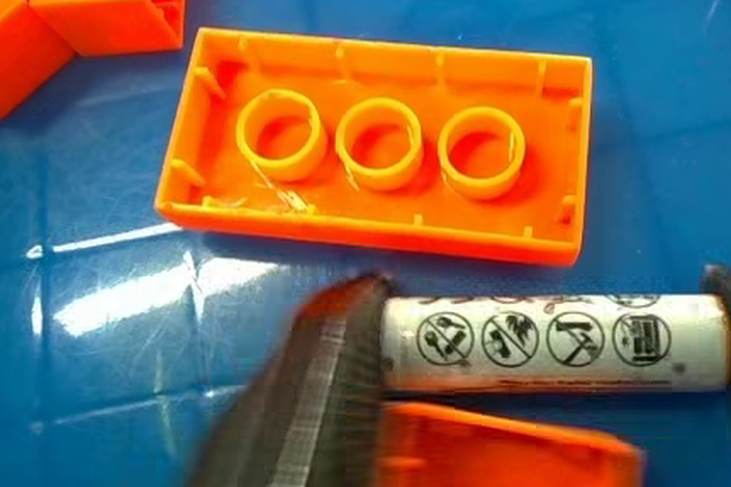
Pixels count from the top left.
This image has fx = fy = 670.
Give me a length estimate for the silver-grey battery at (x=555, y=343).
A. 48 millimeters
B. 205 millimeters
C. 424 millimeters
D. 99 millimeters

A

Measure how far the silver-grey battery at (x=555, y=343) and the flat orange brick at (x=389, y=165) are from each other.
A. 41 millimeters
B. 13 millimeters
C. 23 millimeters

A

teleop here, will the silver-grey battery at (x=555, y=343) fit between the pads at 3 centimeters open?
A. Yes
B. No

A

